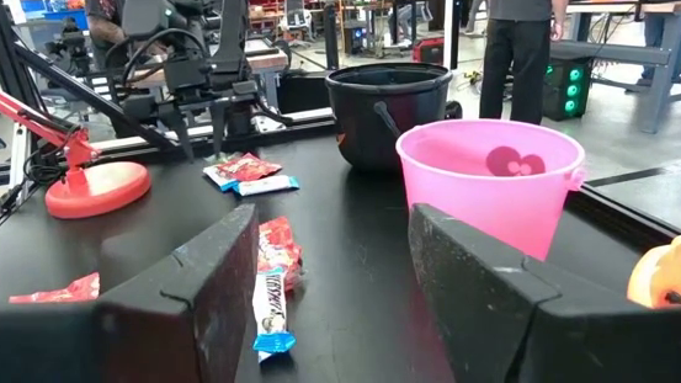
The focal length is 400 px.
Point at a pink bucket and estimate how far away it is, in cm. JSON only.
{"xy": [491, 180], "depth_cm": 28.2}
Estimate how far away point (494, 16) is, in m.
2.206
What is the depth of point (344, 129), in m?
0.563
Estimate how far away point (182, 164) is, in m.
0.703
